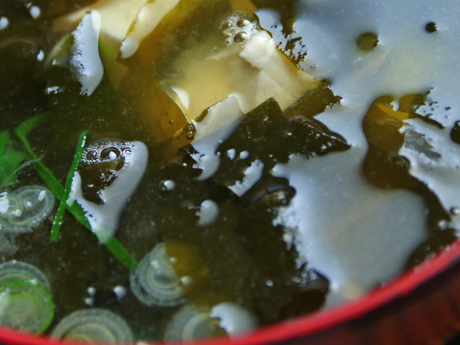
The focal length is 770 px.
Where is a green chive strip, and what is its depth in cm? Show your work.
Position in the image: (65, 192)
Edges: (23, 123), (130, 269)
Size in the image = √((130 − 23)² + (269 − 123)²) = 181 px
Physical size ≈ 2.4 cm
Distance = focal length × physical size / size in the image = 770 × 2.4 / 181 = 10.2 cm
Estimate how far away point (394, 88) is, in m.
0.103
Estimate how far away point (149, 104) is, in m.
0.108
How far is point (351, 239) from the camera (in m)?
0.093
